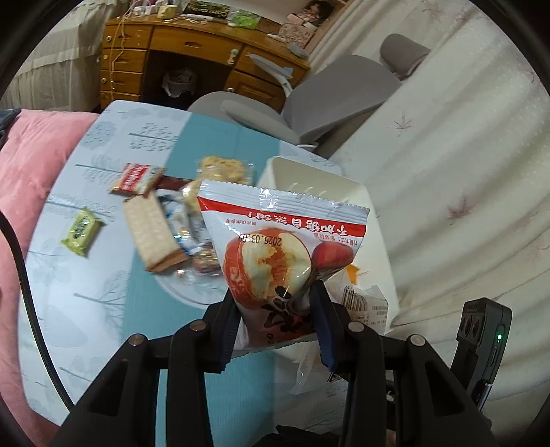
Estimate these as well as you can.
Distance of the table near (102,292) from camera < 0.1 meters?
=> No
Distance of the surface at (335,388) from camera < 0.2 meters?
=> No
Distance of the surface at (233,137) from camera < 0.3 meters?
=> No
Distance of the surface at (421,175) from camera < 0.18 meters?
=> No
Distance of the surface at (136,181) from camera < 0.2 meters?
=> No
